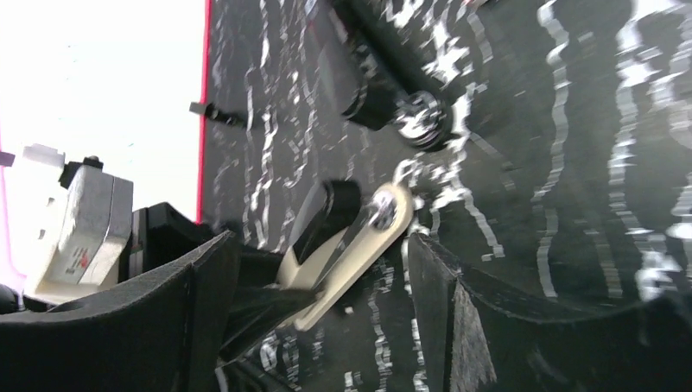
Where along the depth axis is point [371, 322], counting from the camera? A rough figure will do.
Approximately 29 cm.

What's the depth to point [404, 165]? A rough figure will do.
It's 26 cm away.

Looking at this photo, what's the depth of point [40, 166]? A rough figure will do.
I'd say 17 cm.

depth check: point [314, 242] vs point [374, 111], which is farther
I'd go with point [314, 242].

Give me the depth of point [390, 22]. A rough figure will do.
Around 27 cm.

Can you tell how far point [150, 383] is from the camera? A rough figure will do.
Approximately 8 cm.

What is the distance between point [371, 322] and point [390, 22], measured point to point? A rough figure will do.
Straight line: 22 cm.

